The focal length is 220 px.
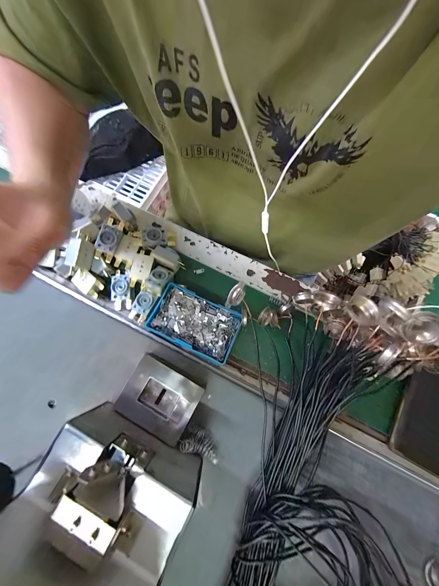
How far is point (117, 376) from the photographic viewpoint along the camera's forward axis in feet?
0.896

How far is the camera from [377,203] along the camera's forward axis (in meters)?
0.203

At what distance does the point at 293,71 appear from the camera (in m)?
0.159

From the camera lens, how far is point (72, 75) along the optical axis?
0.775 feet

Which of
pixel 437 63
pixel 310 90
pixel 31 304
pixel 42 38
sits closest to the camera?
pixel 437 63

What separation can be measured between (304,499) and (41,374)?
32.4 cm

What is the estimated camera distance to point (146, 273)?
31.9cm

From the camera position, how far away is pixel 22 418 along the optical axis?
0.262 m

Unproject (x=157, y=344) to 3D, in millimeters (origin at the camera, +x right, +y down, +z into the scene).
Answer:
(-80, 66, 287)

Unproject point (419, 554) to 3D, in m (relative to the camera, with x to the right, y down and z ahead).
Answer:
(0.208, 0.272, 0.232)

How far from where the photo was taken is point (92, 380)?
0.895 ft

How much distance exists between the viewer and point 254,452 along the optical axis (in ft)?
0.817

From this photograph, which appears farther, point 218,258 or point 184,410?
point 218,258

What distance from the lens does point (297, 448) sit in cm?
23.5

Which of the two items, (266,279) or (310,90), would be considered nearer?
(310,90)

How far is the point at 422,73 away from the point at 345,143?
0.051 meters

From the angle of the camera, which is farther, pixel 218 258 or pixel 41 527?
pixel 218 258

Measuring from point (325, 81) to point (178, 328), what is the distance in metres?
0.280

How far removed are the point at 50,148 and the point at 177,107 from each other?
0.430ft

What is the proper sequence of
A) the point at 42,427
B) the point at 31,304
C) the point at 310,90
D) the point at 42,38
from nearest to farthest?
the point at 310,90 → the point at 42,38 → the point at 42,427 → the point at 31,304

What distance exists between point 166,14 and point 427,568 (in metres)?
0.551

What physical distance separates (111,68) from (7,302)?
0.291 metres

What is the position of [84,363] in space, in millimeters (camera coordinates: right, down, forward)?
(-169, 88, 279)
